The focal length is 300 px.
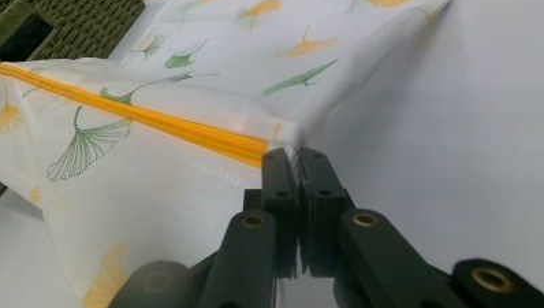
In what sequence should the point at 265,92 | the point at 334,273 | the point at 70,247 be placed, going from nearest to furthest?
the point at 334,273 < the point at 70,247 < the point at 265,92

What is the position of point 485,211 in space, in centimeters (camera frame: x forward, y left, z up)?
(16.0, -11.4, -3.1)

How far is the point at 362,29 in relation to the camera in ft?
0.873

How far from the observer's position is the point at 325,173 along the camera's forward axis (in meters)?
0.092

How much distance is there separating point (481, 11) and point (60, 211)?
0.330 meters

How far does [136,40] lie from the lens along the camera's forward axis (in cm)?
45.4

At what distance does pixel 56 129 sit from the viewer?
222 mm

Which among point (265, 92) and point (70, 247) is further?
point (265, 92)

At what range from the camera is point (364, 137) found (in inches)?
8.27

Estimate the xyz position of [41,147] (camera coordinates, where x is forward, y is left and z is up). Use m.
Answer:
(0.219, 0.174, 0.005)

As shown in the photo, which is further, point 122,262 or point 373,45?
point 373,45

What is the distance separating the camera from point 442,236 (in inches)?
6.34

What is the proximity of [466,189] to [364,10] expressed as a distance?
191 millimetres

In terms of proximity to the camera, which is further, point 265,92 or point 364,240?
point 265,92

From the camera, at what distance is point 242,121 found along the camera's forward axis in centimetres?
16.6

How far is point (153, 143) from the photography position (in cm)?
18.5

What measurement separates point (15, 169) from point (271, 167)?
0.249 meters

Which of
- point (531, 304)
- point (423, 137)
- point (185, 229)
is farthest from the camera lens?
point (423, 137)

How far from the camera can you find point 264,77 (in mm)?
284

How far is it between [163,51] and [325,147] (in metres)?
0.283

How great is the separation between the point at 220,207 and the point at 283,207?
6.8 centimetres

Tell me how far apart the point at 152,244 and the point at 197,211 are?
0.030 m

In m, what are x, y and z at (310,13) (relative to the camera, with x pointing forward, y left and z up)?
(0.309, -0.040, 0.146)
